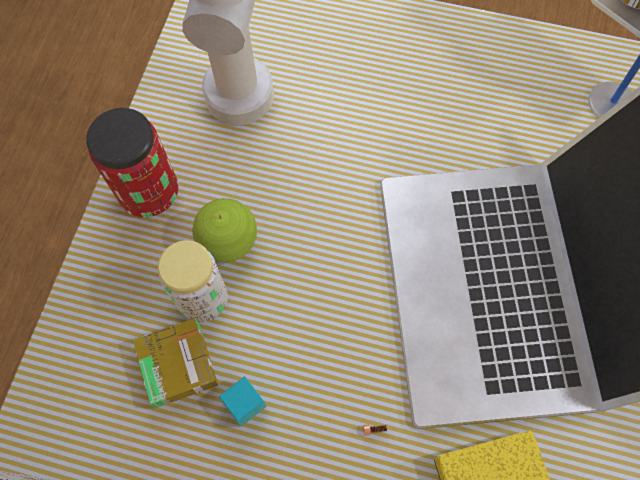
I'm wondering how far the jar at pixel (192,280) is from point (534,175). Reply in plain English.
The actual distance between point (534,175) and the jar at pixel (192,280) is close to 467 mm.

I'm wondering how far the block at pixel (243,401) is from the box at pixel (174,363). Reply in plain English.
The actual distance between the box at pixel (174,363) and the block at pixel (243,401) is close to 96 mm.

I'm wondering how far point (232,67) is from the laptop at pixel (522,281). Reply in plain English.
The actual distance between the laptop at pixel (522,281) and point (232,67) is close to 447 mm.

I'm wondering how far point (500,322) is from point (493,191). Reply in plain English.
The actual distance between point (493,191) and point (500,322) is close to 176 mm.

I'm wondering how far point (151,204) is from point (218,176). Reply in plain English.
The actual distance between point (218,176) and point (151,204) is close to 103 mm.

Estimate depth: the box at pixel (174,363). Reply in plain English.
The box at pixel (174,363) has a depth from the camera of 833 mm.

Taking the jar at pixel (192,280) as the reference, how far behind it is point (151,204) in depth? Reply in plain English.
The extra depth of point (151,204) over the jar at pixel (192,280) is 128 mm.

What distance separates point (500,322) from the camera? Reply in plain English.
The distance between the lens and point (500,322) is 861 mm.

